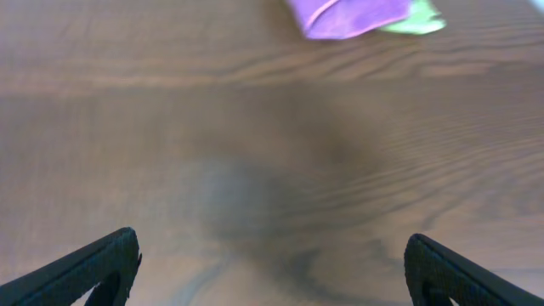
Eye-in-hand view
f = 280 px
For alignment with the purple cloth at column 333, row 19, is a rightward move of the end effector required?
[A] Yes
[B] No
A
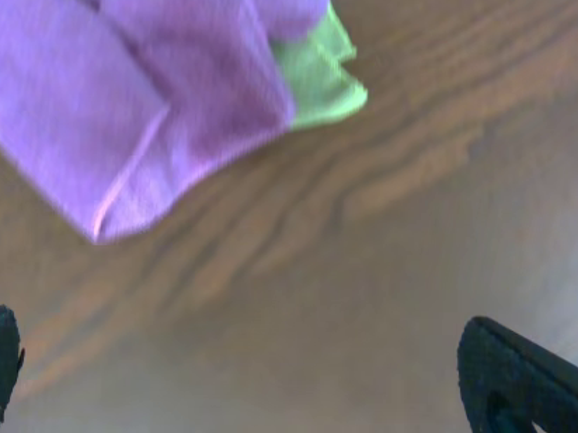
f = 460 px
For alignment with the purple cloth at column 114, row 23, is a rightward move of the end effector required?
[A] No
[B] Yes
A
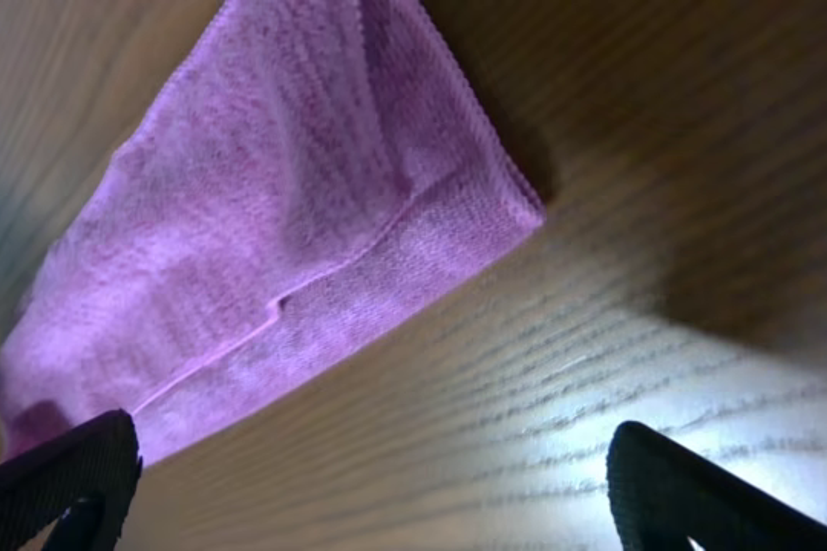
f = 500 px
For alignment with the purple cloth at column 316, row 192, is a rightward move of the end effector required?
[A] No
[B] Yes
A
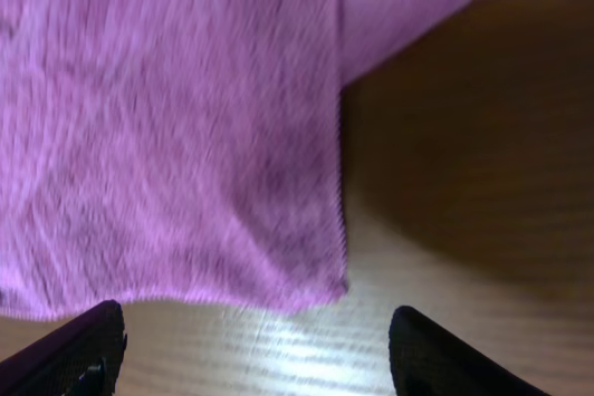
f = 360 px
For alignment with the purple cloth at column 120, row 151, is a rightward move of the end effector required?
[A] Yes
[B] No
B
